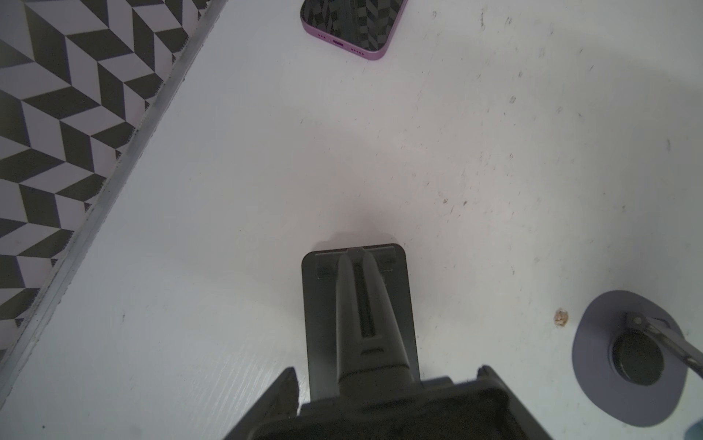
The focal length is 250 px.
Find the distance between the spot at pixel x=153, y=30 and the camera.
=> Seen from the camera, the spot at pixel x=153, y=30 lies at a depth of 8.2 in.
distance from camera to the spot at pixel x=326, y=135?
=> The distance between the camera and the spot at pixel x=326, y=135 comes out to 7.5 in.
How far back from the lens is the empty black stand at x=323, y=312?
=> In camera coordinates, the empty black stand at x=323, y=312 has a depth of 6.4 in.
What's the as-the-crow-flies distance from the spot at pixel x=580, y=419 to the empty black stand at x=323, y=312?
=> The spot at pixel x=580, y=419 and the empty black stand at x=323, y=312 are 7.5 in apart.
